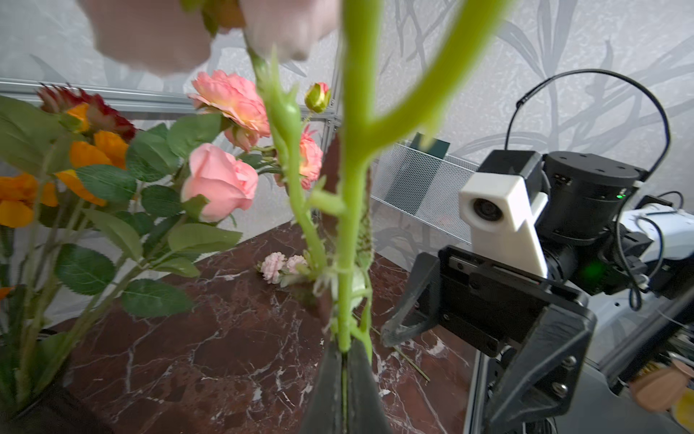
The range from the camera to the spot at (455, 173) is six hundred fifty-four millimetres.
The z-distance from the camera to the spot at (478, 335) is one hundred ninety-nine millimetres.
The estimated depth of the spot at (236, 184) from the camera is one hundred eighty-seven millimetres.
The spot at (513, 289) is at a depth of one hundred sixty-nine millimetres.
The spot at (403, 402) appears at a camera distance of four hundred eighty-two millimetres.
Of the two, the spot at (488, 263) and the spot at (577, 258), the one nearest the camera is the spot at (488, 263).
